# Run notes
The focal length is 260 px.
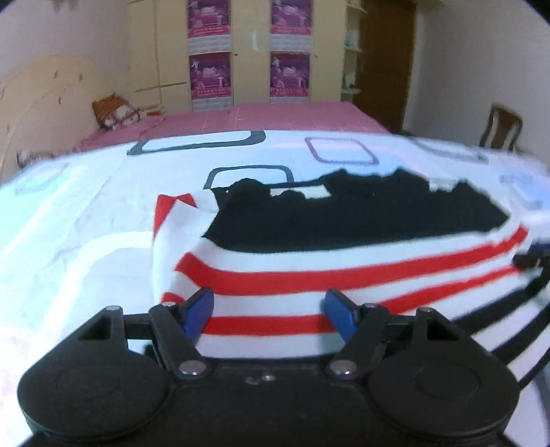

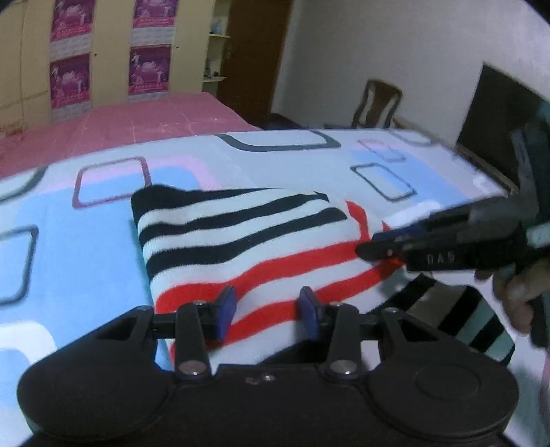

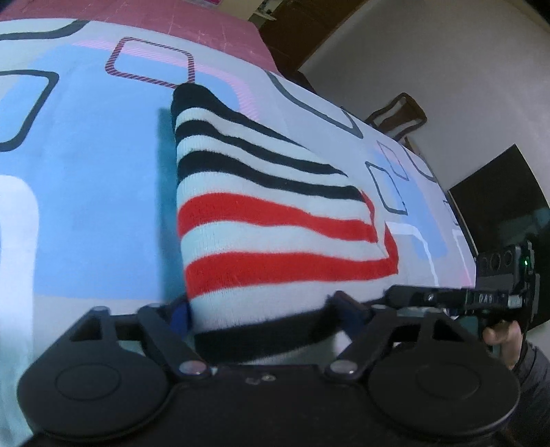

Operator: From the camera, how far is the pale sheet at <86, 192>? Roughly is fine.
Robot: Looks like 0.12 m.
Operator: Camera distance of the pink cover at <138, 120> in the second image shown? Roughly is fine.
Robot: The depth is 1.10 m.
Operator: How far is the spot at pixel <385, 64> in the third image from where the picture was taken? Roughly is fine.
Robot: Depth: 2.01 m.
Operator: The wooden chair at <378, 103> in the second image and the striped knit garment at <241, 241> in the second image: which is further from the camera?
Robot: My answer is the wooden chair.
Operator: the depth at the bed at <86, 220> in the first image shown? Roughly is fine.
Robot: About 0.23 m from the camera.
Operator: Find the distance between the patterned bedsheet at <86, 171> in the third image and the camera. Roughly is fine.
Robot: 0.13 m from the camera.
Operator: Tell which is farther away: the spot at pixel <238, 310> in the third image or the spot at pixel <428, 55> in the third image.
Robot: Looks like the spot at pixel <428, 55> in the third image.
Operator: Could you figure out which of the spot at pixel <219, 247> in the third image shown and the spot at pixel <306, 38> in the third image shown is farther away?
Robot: I think the spot at pixel <306, 38> in the third image shown.
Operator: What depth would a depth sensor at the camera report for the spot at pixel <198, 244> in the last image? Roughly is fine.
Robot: Somewhere near 0.12 m.
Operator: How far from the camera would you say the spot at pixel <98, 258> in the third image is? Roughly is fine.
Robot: About 0.11 m.
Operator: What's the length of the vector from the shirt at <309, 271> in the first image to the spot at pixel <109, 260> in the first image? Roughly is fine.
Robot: Looks like 0.17 m.
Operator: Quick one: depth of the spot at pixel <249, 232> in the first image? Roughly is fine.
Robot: 0.20 m, roughly.
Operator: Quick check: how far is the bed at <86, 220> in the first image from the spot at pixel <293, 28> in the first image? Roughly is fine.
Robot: The distance is about 2.41 m.
